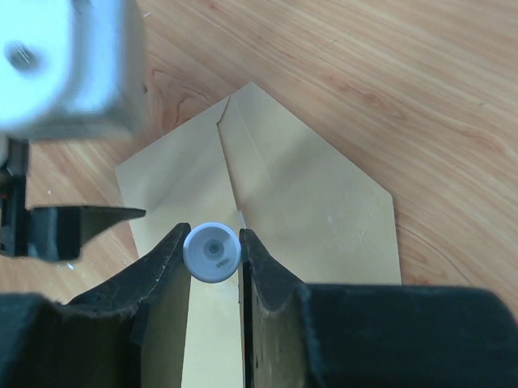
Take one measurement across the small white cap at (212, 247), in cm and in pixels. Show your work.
Physical size ≈ 2.1 cm
Endpoints: (212, 222), (212, 282)
Size in the image = 282 - 222 = 60 px
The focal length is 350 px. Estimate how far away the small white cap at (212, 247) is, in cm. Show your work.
Depth = focal length × physical size / size in the image = 350 × 2.1 / 60 = 12.2 cm
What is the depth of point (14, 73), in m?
0.077
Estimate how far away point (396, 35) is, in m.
0.211
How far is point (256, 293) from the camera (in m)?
0.077
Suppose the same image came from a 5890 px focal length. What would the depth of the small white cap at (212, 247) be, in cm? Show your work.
Depth = focal length × physical size / size in the image = 5890 × 2.1 / 60 = 206.2 cm
